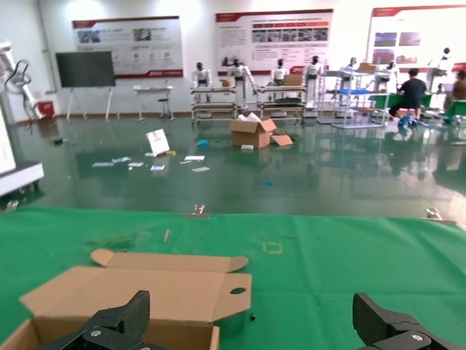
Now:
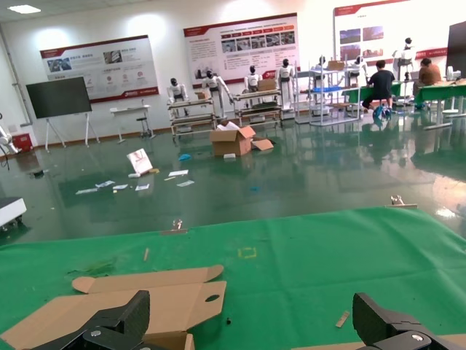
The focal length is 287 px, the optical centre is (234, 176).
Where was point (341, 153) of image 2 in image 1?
[360, 158]
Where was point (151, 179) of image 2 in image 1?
[166, 161]
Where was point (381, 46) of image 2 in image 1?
[416, 53]
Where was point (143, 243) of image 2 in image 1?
[164, 224]
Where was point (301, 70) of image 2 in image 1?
[330, 69]
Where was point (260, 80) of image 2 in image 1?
[286, 74]
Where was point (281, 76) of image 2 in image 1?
[308, 72]
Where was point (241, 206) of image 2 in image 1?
[254, 199]
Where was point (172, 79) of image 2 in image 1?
[199, 64]
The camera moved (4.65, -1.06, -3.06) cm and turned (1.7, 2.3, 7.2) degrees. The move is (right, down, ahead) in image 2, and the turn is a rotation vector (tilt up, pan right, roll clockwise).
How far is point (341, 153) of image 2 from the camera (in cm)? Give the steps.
In image 1: (360, 158)
Lens distortion: small
Without the rotation = (360, 158) rotated by (-1.7, -2.3, -7.2) degrees = (344, 152)
Parallax in x = 344 - 341 = 3 px, too small to triangulate
Depth ~ 414.6 cm
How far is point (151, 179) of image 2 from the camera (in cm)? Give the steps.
In image 1: (166, 161)
Lens distortion: small
Without the rotation = (166, 161) rotated by (-1.7, -2.3, -7.2) degrees = (153, 179)
Parallax in x = 153 - 151 = 2 px, too small to triangulate
Depth ~ 387.5 cm
